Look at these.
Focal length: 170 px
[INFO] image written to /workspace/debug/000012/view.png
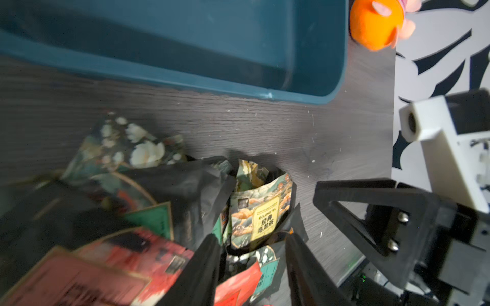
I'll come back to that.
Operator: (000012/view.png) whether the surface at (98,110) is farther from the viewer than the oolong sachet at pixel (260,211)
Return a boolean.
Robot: False
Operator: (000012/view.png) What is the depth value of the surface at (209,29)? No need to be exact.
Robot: 14 centimetres.
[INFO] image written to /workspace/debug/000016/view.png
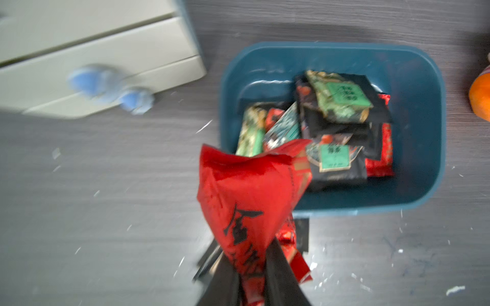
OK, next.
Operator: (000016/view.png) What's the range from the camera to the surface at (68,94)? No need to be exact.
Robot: 15 centimetres.
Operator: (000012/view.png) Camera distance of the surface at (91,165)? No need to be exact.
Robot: 8 centimetres.
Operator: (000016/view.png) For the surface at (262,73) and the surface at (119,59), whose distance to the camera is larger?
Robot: The surface at (262,73).
